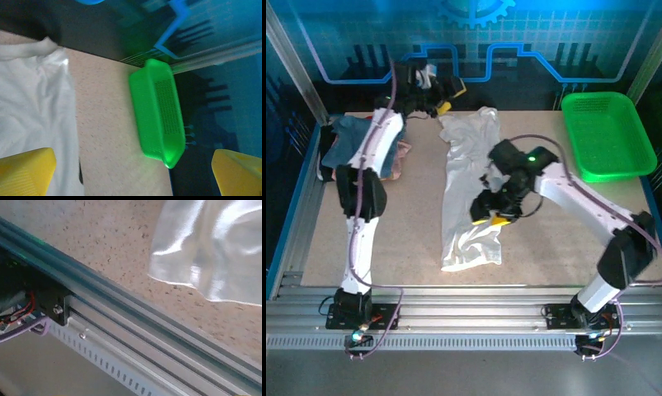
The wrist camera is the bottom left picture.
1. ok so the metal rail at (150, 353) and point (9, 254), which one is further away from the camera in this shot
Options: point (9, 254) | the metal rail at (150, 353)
point (9, 254)
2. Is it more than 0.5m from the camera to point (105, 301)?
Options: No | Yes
No
